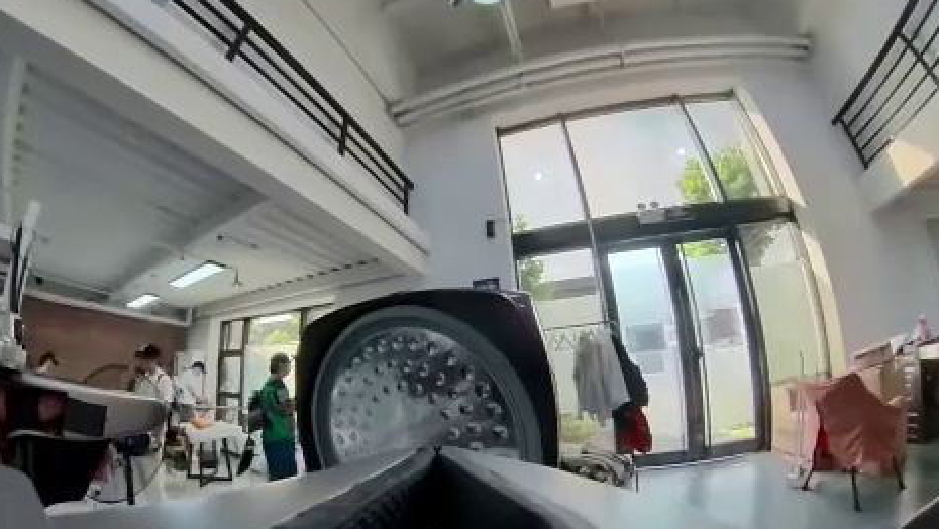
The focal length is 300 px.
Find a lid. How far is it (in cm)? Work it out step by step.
Position in the image: (412, 376)
Opposite edges: (427, 291), (428, 433)
Span in the image = √((428 - 427)² + (433 - 291)²) = 142 px
Actual span ≈ 12.1 cm
Distance = focal length × actual span / span in the image = 300 × 12.1 / 142 = 25.6 cm
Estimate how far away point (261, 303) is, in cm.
458.0
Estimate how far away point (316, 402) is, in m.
0.300
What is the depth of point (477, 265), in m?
3.367
